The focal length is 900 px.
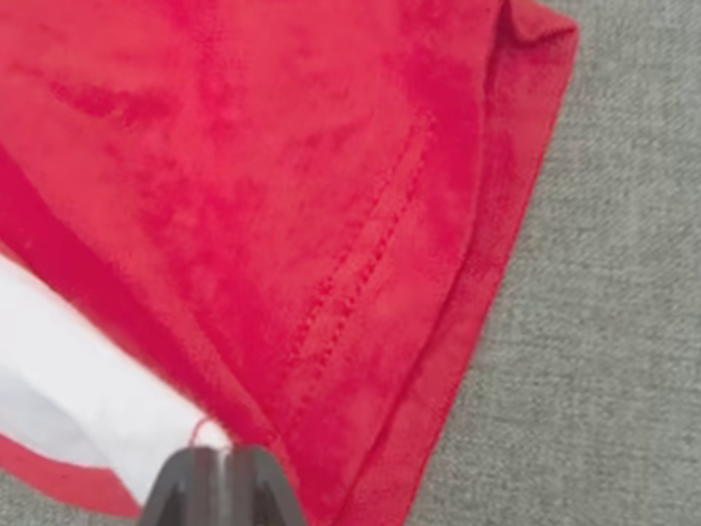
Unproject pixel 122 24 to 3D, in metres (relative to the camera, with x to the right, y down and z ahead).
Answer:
(-0.041, -0.043, 0.164)

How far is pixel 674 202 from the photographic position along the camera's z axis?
141mm

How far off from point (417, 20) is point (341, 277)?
0.143 ft

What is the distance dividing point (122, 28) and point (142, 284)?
5.1 centimetres

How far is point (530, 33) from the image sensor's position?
149 mm

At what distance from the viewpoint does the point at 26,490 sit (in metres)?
0.139

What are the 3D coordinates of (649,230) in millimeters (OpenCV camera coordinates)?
(44, -4, 140)

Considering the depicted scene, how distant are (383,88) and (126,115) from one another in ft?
0.144

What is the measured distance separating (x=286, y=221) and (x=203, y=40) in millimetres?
39

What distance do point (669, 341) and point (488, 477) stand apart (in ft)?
0.106

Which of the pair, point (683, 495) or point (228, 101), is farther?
point (228, 101)

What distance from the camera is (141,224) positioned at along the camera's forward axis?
14.8 cm

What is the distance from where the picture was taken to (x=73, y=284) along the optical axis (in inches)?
5.78

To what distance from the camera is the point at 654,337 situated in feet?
0.438

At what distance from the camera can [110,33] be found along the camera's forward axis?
0.534 ft

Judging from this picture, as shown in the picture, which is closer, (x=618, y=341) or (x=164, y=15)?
(x=618, y=341)

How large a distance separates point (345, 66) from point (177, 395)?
6.1cm

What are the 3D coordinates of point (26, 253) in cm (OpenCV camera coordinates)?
(-5.6, -0.2, 15.1)

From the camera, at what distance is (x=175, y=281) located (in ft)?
0.473

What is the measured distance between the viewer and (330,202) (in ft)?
0.473

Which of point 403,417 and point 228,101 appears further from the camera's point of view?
point 228,101
